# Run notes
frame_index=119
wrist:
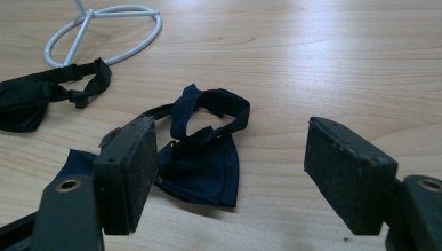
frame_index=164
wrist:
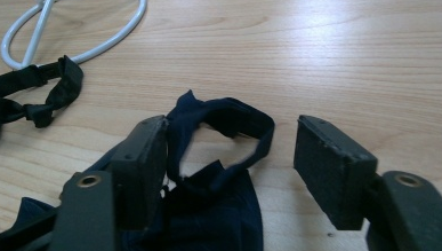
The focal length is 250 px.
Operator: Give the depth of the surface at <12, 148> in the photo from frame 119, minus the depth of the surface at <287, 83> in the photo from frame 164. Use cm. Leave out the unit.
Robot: 3.6
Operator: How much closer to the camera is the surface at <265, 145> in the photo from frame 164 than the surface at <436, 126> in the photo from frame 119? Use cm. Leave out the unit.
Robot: 4.2
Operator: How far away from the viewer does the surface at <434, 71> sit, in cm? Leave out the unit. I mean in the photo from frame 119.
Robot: 18.9
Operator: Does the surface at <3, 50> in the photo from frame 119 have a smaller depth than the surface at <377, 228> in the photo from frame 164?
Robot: no
